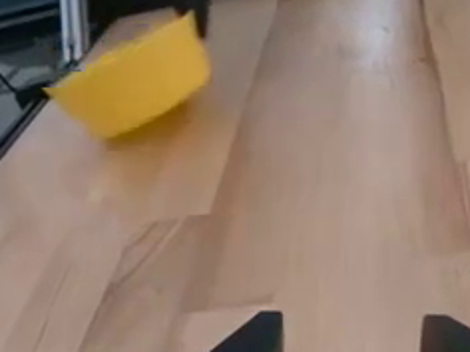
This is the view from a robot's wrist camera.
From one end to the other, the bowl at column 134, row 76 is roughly 0.11 m.
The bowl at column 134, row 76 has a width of 0.06 m.
